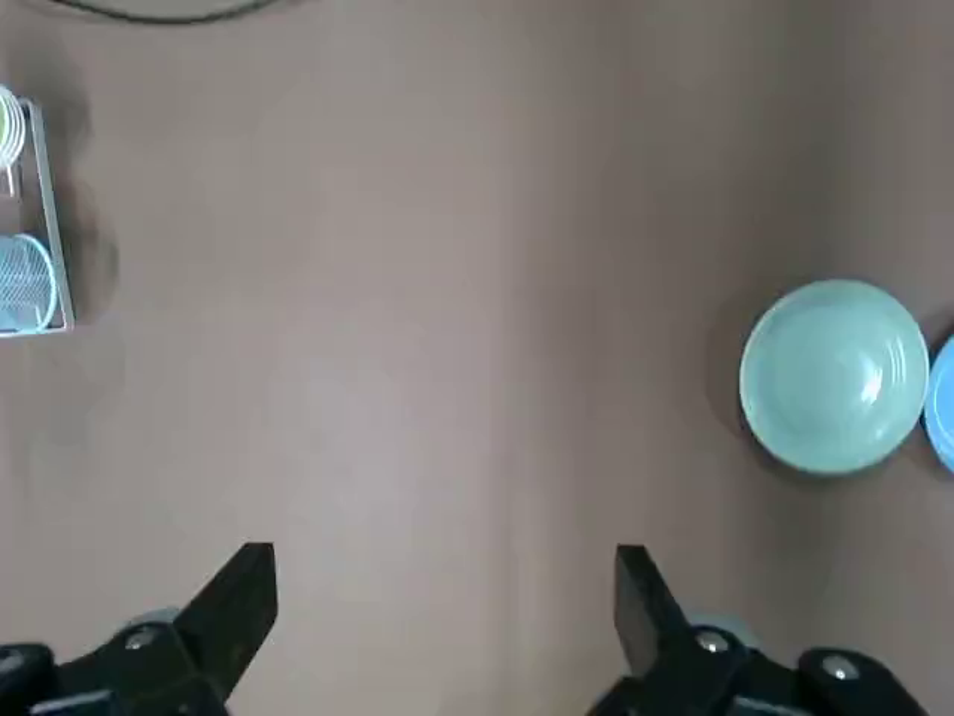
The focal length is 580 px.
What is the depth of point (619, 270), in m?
0.604
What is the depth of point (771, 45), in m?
0.576
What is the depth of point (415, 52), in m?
0.578
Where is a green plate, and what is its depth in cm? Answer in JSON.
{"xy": [835, 378], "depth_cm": 56.6}
